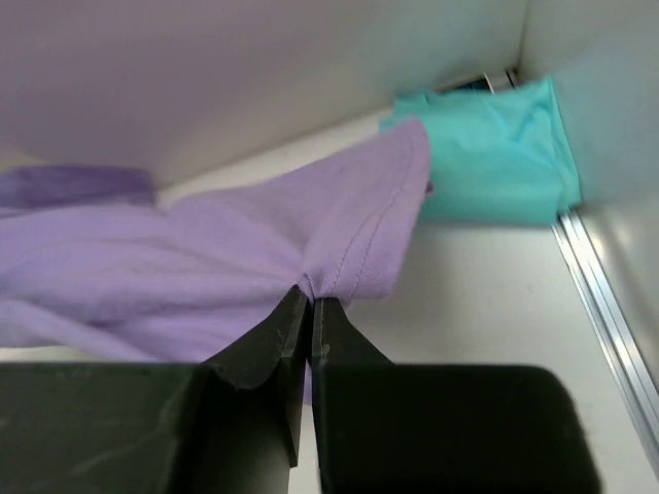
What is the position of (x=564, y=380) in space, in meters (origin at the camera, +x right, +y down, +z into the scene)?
(0.266, 0.144, 0.451)

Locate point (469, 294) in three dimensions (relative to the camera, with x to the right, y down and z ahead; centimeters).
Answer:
(17.6, 5.3, 51.0)

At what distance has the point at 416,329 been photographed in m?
0.52

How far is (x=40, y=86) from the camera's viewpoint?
1.501ft

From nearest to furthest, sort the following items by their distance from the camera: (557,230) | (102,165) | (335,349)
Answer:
(335,349) < (557,230) < (102,165)

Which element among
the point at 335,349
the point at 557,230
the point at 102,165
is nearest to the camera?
the point at 335,349

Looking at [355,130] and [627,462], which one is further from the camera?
[355,130]

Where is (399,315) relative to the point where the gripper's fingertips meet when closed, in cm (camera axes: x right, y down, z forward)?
(9.7, 6.5, 37.9)

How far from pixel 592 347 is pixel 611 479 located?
0.13 metres

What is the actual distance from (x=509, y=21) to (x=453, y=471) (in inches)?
24.87

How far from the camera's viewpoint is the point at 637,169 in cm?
38.3

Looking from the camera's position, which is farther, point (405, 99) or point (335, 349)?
point (405, 99)

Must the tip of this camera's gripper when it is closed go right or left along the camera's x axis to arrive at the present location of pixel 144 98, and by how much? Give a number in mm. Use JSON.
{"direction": "left", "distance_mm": 227}

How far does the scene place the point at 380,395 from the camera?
3.3 centimetres

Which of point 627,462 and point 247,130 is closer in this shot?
point 627,462

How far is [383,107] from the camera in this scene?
2.046 feet

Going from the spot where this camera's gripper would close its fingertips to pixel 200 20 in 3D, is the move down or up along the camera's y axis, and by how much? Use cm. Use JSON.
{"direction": "up", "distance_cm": 26.8}

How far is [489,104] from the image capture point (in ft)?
1.77

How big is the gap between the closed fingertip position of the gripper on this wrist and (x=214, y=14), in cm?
40.7

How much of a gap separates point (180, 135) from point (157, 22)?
17.4cm

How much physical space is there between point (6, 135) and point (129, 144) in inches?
5.52

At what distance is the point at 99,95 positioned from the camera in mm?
483

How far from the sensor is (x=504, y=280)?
1.648ft

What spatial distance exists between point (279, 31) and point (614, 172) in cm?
40.1

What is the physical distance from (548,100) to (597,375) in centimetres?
34.2

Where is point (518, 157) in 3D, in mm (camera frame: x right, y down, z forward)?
(241, -122, 512)

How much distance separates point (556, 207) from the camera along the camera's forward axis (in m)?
0.49
